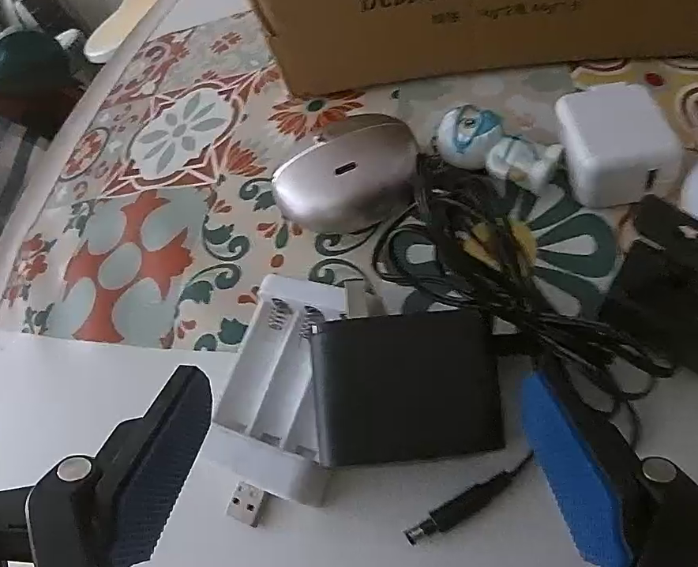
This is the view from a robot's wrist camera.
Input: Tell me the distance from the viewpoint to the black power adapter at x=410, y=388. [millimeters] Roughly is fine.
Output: 129mm
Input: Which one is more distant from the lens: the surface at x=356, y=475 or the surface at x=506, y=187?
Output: the surface at x=506, y=187
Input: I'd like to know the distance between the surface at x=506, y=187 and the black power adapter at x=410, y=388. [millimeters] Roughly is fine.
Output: 102mm
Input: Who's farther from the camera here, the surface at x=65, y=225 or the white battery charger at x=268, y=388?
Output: the surface at x=65, y=225
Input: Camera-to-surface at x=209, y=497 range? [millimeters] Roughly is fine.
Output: 159mm
